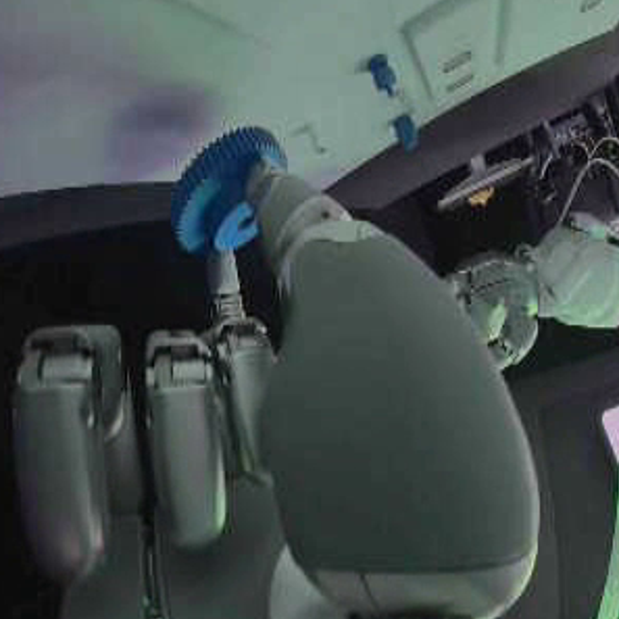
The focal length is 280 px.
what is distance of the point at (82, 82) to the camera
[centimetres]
7.3 cm
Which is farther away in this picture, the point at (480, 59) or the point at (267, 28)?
the point at (480, 59)
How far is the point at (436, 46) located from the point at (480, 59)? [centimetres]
6.3 cm
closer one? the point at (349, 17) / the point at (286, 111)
the point at (349, 17)
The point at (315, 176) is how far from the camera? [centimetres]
29.8 cm
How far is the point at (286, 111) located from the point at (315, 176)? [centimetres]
13.5 cm
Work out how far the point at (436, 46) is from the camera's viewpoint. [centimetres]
13.5 cm
